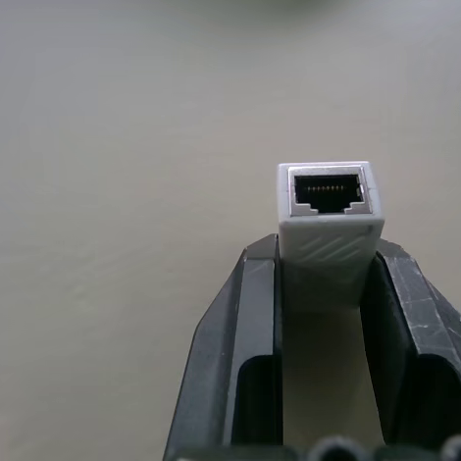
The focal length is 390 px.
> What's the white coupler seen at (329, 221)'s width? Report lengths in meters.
0.020 meters
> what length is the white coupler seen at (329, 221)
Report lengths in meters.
0.034 meters
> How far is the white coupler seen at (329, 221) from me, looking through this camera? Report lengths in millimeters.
73 millimeters
